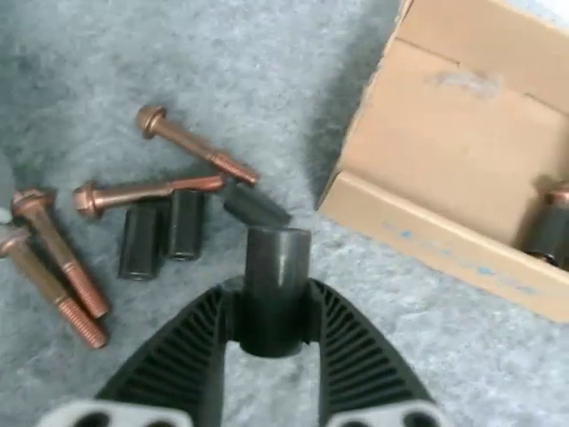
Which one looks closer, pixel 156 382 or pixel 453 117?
pixel 156 382

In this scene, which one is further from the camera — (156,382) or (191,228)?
(191,228)

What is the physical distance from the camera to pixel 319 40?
0.276 m

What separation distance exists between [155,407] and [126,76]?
22.1 cm

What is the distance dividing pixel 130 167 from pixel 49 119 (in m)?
0.054

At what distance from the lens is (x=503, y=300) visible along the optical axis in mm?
230

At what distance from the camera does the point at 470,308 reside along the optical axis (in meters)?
0.225

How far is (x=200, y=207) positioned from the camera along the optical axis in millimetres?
211

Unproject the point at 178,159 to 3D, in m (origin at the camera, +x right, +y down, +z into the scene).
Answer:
(-0.067, -0.031, 0.230)

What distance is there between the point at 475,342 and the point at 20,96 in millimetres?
289

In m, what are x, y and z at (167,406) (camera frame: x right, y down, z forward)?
(-0.024, 0.036, 0.076)

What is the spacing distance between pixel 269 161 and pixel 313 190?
0.103ft

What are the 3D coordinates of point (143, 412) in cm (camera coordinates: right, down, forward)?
(-2.7, 3.5, 7.0)

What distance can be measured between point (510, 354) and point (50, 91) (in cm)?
29.9

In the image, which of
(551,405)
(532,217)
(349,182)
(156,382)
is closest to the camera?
(156,382)

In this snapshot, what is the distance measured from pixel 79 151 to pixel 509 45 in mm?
268

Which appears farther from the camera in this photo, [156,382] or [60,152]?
[60,152]

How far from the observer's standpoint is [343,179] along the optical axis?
0.604ft

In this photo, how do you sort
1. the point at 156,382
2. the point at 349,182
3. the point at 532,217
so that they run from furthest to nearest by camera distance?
the point at 532,217, the point at 349,182, the point at 156,382

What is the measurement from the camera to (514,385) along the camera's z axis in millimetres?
214

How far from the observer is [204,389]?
81mm

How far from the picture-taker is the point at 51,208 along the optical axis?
210 millimetres

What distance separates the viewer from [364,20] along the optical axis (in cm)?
28.9
